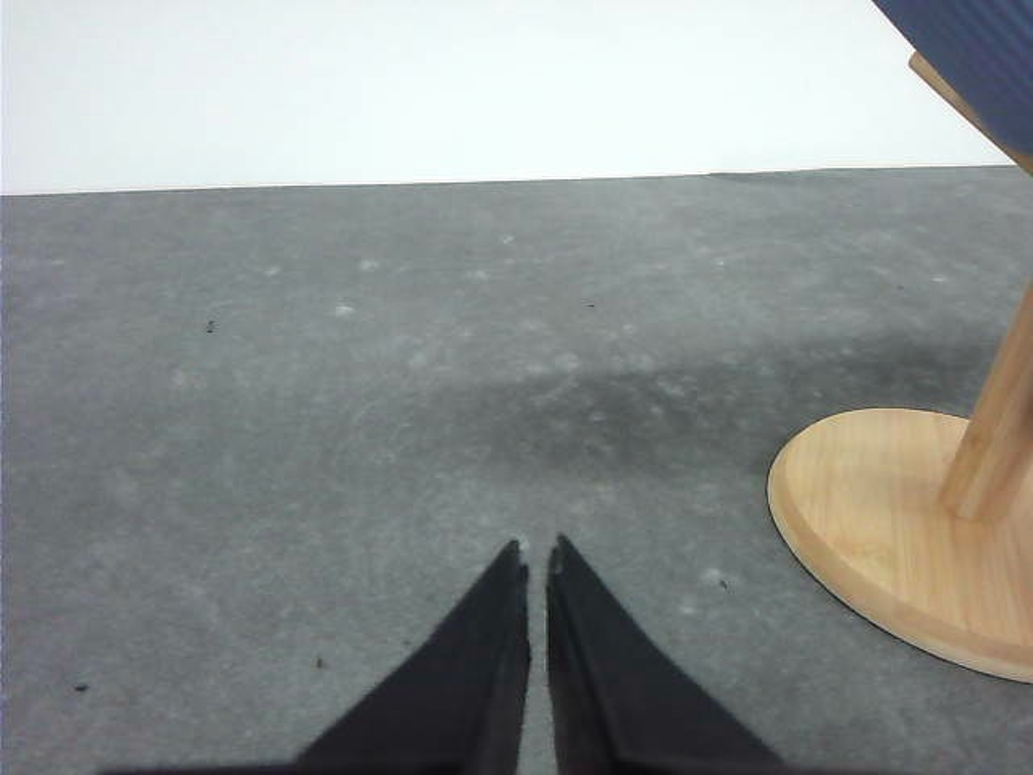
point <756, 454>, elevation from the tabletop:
0.0 cm
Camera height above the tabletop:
21.0 cm
